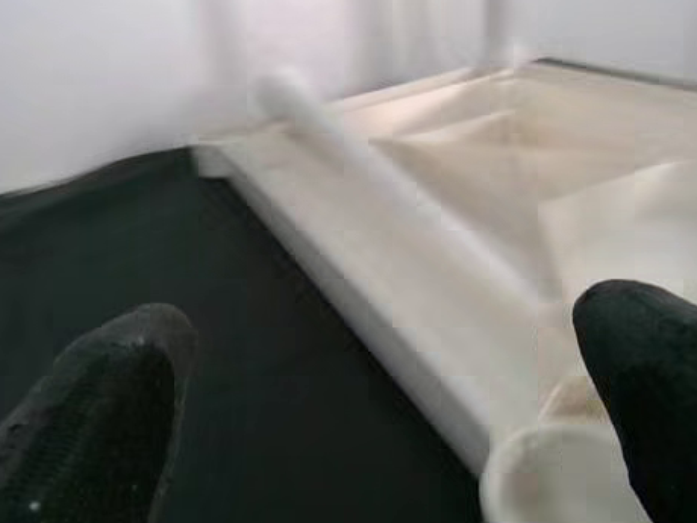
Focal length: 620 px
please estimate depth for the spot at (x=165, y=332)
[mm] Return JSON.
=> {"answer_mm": 87}
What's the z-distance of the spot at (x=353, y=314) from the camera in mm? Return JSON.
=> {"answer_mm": 310}
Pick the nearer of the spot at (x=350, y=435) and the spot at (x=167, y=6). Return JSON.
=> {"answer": "spot at (x=350, y=435)"}
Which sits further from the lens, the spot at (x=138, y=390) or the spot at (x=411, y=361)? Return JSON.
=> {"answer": "spot at (x=411, y=361)"}
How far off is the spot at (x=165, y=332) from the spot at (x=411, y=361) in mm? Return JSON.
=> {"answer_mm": 185}
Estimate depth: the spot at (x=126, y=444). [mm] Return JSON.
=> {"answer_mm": 72}
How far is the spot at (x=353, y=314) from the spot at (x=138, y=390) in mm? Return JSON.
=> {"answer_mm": 236}
